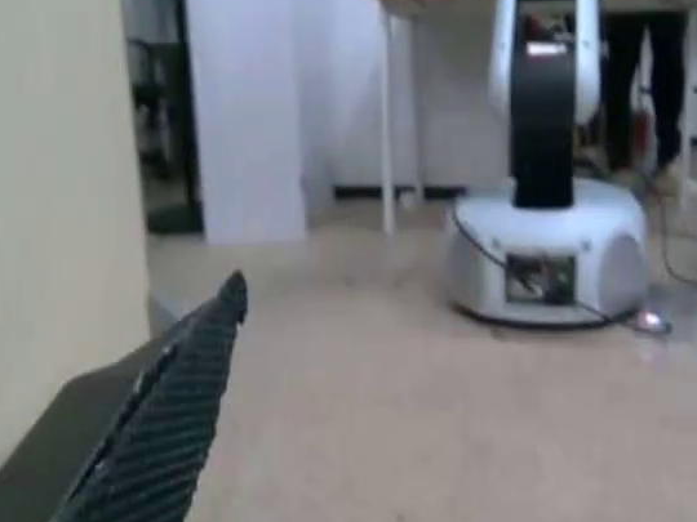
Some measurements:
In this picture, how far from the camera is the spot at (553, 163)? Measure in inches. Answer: 62.4 in
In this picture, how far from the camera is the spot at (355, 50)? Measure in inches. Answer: 112.5 in
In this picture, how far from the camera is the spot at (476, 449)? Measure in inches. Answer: 44.0 in
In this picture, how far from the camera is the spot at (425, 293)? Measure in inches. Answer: 73.1 in
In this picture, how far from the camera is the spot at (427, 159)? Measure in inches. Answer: 111.3 in
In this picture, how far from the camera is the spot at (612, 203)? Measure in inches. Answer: 61.1 in
